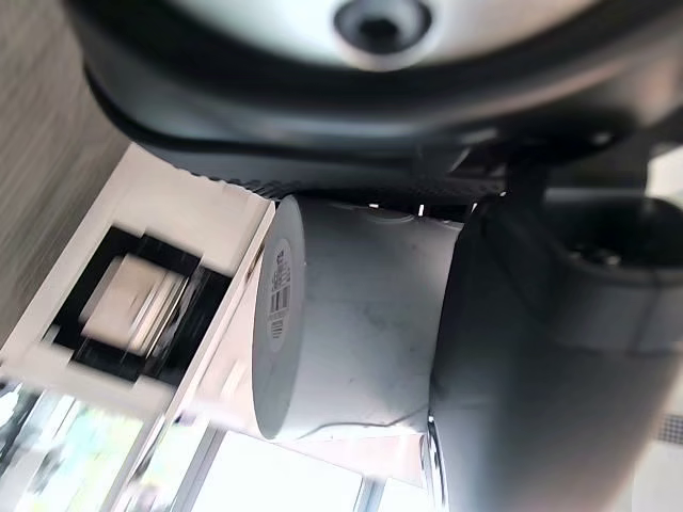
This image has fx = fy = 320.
Tell me the distance from the viewpoint to the small sticker at (280, 291). Tell me briefly.
Close to 8.3 centimetres.
What distance is pixel (419, 288) from the camera at? Answer in a sentence.
I'd estimate 7.3 centimetres.
Compute the depth of the dark digit at (534, 373) in camera coordinates. Tell me briefly.
Looks like 5.0 centimetres.
Tell me the distance between the camera and pixel (624, 380). Answer in a sentence.
Its depth is about 4.6 centimetres.
the depth at pixel (390, 388)? Tell me briefly.
Somewhere near 7.0 centimetres.
